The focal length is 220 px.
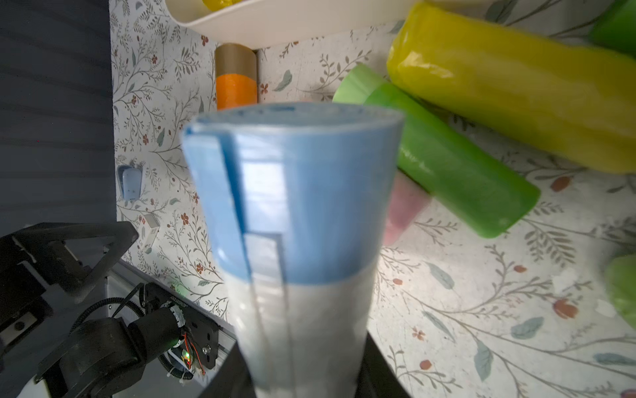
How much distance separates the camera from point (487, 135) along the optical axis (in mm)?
167

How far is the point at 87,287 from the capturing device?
17.8 cm

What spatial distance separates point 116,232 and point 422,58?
25.4 centimetres

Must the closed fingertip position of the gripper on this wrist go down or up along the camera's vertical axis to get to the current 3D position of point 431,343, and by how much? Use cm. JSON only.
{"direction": "down", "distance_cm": 7.2}

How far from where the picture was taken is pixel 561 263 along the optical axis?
15.3 cm

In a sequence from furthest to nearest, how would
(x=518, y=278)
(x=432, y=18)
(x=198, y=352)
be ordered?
(x=198, y=352), (x=518, y=278), (x=432, y=18)

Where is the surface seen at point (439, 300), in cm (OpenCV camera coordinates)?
(11.3, 8.4, 19.1)

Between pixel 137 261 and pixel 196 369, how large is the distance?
0.753 ft

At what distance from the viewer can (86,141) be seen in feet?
1.56

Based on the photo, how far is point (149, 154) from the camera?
397 millimetres

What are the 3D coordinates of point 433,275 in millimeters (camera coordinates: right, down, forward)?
(108, 64, 192)

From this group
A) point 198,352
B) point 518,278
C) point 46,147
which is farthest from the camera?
point 46,147

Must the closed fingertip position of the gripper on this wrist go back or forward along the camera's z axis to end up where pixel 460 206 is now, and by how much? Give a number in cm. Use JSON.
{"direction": "forward", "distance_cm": 5.2}

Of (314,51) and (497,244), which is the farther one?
(314,51)

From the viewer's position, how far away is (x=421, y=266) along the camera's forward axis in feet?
0.64

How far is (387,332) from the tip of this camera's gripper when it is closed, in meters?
0.16

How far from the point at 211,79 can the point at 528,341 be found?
0.41m

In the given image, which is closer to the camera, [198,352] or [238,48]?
[238,48]

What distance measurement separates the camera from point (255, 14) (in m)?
0.18

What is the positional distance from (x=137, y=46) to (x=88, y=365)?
0.45 meters

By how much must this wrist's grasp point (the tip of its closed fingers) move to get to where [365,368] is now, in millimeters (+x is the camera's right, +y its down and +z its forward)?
(16, -4, -31)

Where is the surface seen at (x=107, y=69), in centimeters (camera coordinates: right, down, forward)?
(-44.0, -25.6, 48.8)

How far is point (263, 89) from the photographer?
0.873 ft

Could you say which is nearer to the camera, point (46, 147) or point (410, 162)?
point (410, 162)

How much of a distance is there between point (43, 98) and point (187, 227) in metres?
0.38

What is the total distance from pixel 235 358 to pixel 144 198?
45.0cm

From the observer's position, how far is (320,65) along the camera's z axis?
22.9cm
